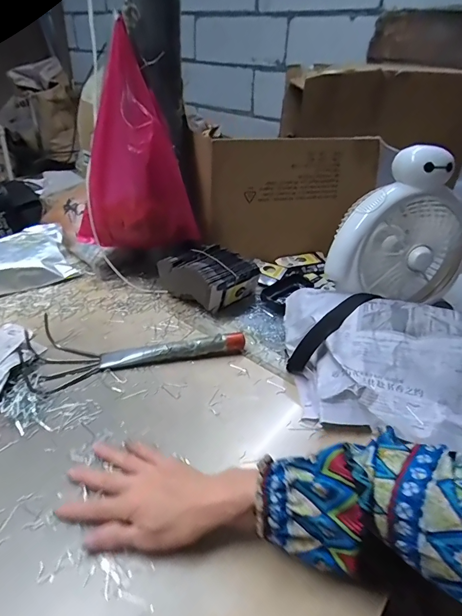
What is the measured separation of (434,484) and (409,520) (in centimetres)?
3.2

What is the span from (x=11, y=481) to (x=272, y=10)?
2.095 meters

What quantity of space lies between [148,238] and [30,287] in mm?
242

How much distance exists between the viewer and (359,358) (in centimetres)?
49.2

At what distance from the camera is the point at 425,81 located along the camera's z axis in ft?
3.293

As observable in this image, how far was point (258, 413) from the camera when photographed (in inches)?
19.25

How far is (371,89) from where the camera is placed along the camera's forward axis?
102.0 cm

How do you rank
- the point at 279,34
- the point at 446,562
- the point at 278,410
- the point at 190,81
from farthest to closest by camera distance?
the point at 190,81
the point at 279,34
the point at 278,410
the point at 446,562

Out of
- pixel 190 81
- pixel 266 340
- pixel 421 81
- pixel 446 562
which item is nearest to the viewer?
pixel 446 562

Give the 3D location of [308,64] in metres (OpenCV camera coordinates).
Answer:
(0.365, -1.143, 1.782)

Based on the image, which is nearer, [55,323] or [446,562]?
[446,562]

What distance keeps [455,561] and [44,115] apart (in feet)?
9.257

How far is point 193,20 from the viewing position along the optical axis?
2.011m

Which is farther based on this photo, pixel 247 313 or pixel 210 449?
pixel 247 313

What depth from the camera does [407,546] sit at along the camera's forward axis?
0.930ft

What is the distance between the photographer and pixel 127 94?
58.3cm

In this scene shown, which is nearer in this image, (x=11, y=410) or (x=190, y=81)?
(x=11, y=410)

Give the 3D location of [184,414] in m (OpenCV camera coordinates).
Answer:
(-0.059, 0.135, 0.482)

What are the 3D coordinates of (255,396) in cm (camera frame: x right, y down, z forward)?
(3.3, 11.9, 50.9)

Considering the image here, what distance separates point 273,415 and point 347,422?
0.091m

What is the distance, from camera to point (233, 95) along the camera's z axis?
2.072 meters

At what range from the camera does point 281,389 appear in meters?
0.516

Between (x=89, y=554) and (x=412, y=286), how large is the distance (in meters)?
0.631
